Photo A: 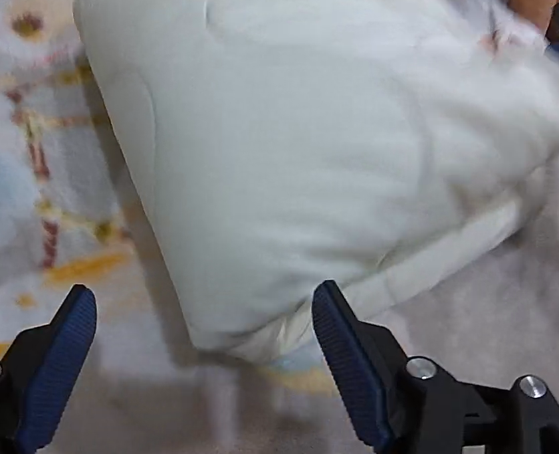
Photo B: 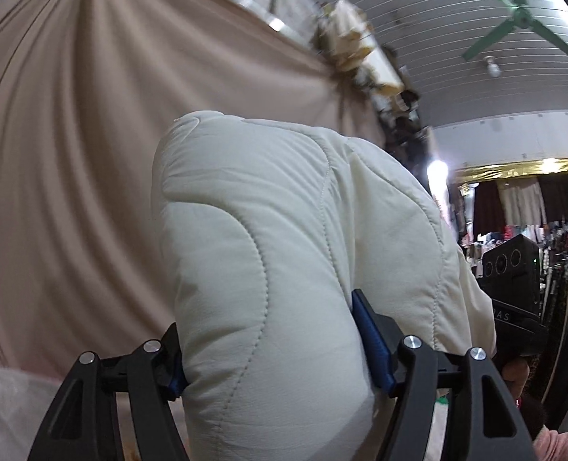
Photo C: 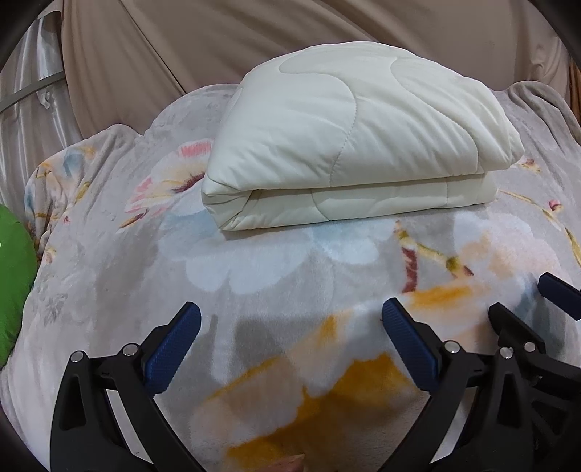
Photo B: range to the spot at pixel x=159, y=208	4.2 inches
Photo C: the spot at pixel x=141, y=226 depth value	9.0 inches
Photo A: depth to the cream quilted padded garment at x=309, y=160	6.1 inches
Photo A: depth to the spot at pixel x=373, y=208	6.3 inches
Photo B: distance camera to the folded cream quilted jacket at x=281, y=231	3.9 inches
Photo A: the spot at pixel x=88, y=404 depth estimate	6.5 inches
